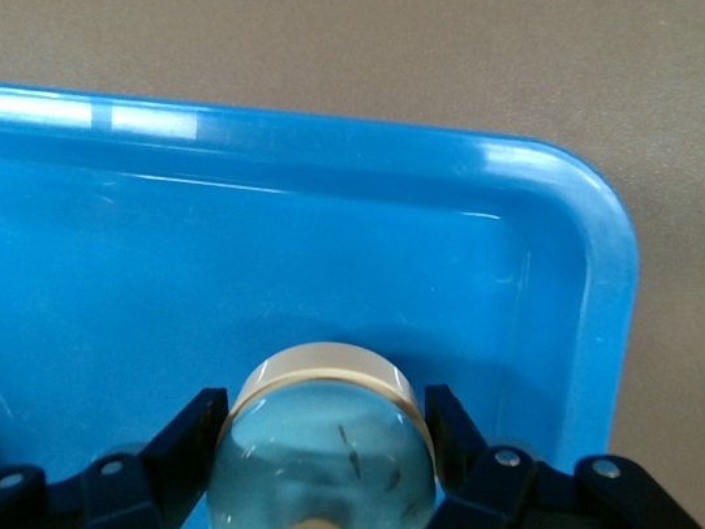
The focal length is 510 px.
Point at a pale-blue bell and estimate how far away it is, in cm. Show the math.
Location: (325, 443)
Edge pixels: (219, 435), (429, 435)
Span in the image = 429 - 219 = 210 px
True span ≈ 5.2 cm
Depth = focal length · true span / span in the image = 510 · 5.2 / 210 = 12.6 cm
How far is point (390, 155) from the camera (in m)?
0.14
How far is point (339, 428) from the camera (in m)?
0.12
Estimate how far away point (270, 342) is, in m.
0.18
